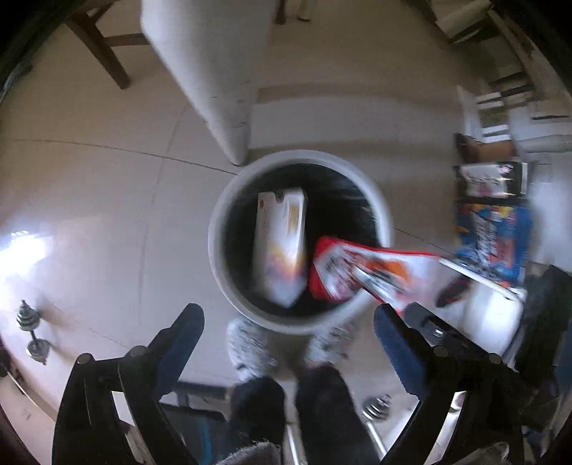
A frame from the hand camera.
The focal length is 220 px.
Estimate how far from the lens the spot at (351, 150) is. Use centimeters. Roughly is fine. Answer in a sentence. From where the picture was taken, the spot at (351, 150) is about 53 cm away.
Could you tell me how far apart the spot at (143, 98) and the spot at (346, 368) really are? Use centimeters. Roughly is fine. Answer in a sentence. In the real scene, the spot at (143, 98) and the spot at (346, 368) are separated by 107 cm, point to point.
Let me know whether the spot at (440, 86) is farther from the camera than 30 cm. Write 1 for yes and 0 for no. 1
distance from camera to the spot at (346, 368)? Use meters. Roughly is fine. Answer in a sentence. The spot at (346, 368) lies at roughly 0.67 m from the camera.
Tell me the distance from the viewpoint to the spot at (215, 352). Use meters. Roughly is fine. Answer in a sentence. In camera coordinates, the spot at (215, 352) has a depth of 0.57 m.
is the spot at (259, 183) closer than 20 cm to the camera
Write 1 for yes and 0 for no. 0
